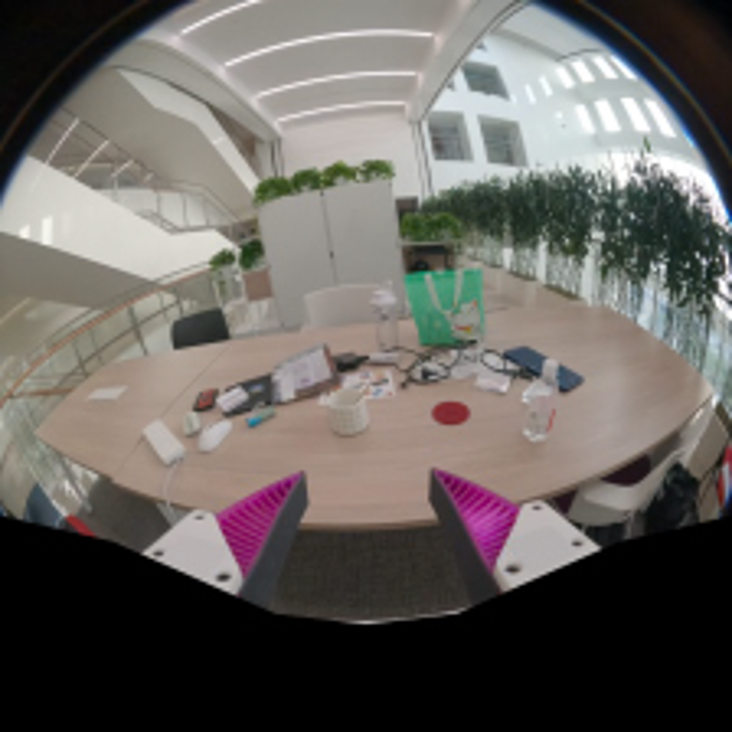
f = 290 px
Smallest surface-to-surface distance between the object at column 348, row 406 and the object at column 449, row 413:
15 centimetres
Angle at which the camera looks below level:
27 degrees
